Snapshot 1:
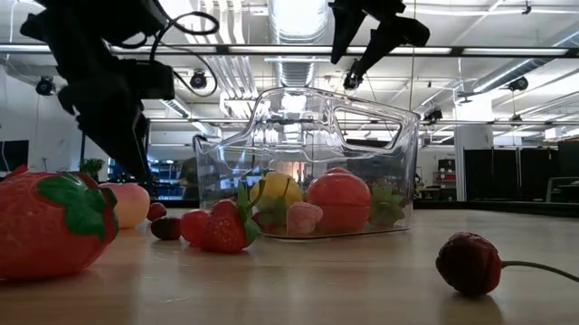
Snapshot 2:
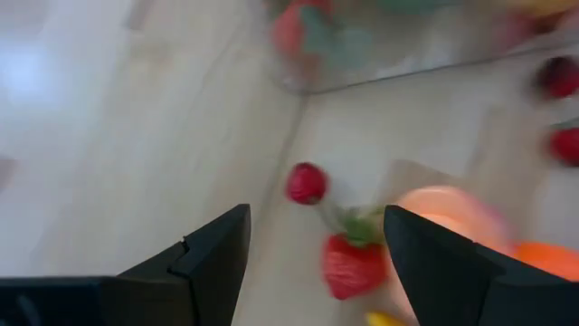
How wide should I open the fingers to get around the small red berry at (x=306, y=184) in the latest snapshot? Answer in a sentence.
It measures about 2.0cm.
